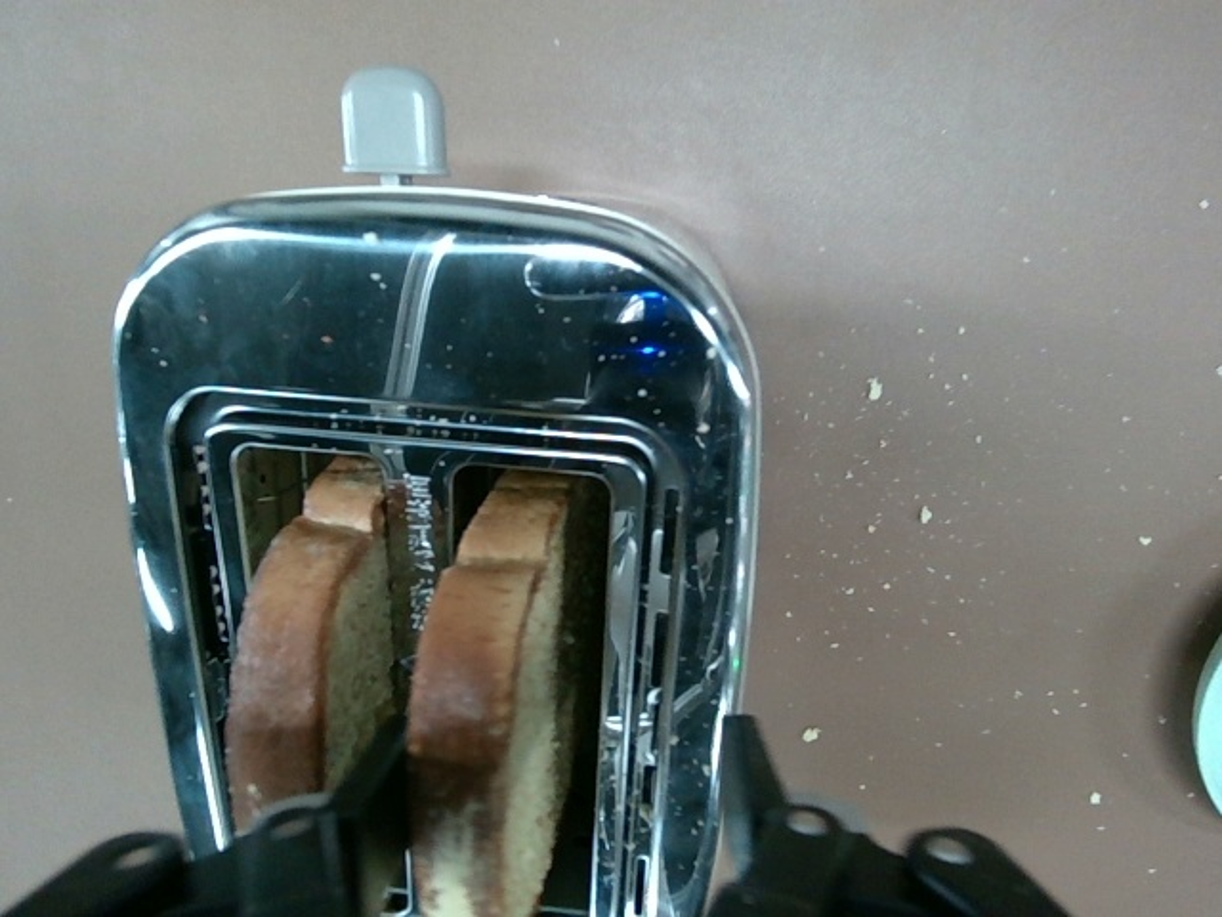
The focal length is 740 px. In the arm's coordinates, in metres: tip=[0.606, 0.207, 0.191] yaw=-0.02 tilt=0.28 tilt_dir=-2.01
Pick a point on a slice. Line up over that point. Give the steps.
Slice: at (499, 650)
Where the gripper would land: (577, 719)
Error right in the picture ≈ -0.008 m
Error up in the picture ≈ 0.038 m
Picture right, in the arm's axes = (cos(yaw), sin(yaw)) = (cos(-0.02), sin(-0.02)) = (1.000, -0.020)
Picture up, in the arm's axes = (-sin(yaw), cos(yaw)) = (0.020, 1.000)
Move = error right × picture right + error up × picture up = -0.008 × (1.000, -0.020) + 0.038 × (0.020, 1.000) = (-0.007, 0.038) m
New position = tip + move = (0.606, 0.207) + (-0.007, 0.038) = (0.599, 0.245) m
Distance to move = √((-0.007)² + 0.038²) = 0.039 m
Lined up before the move (within 0.02 m)? 0.039 ≥ 0.02, so no
